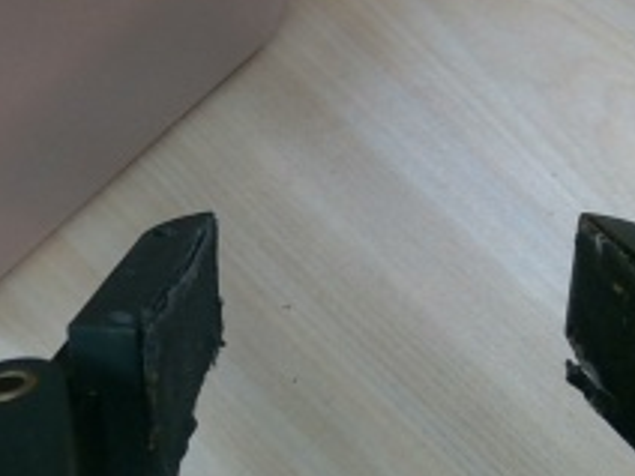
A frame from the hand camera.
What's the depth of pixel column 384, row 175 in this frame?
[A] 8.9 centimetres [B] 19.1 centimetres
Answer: B
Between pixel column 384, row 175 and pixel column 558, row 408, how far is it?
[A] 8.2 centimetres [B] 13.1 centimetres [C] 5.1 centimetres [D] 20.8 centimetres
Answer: A
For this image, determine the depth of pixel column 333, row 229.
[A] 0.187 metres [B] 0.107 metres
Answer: A
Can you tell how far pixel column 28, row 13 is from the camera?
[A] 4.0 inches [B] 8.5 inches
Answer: A
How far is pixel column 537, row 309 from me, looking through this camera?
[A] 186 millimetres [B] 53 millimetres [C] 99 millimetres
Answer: A
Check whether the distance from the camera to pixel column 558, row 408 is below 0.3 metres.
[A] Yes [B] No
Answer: A
